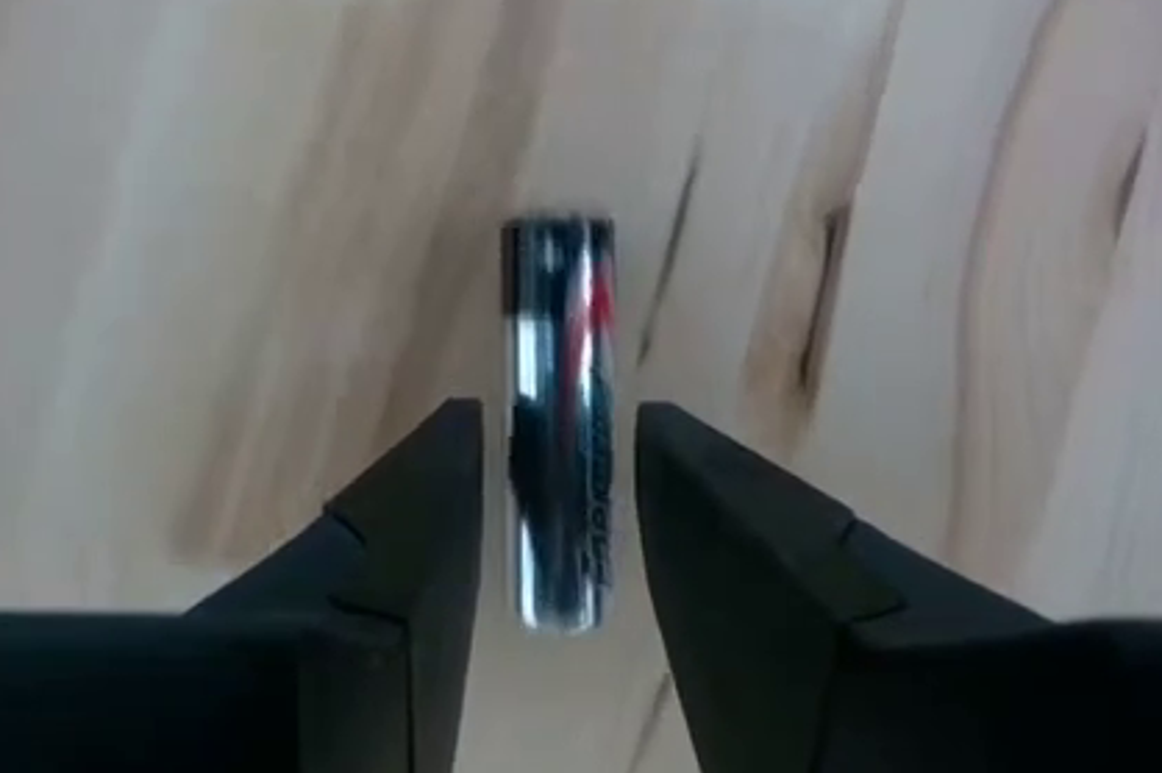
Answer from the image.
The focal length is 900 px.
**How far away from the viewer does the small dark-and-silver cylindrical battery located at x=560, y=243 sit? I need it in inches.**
4.3 inches

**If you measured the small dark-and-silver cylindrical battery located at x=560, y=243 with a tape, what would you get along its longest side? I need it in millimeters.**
51 millimeters

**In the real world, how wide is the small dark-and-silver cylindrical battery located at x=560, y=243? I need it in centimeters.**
1.2 centimeters

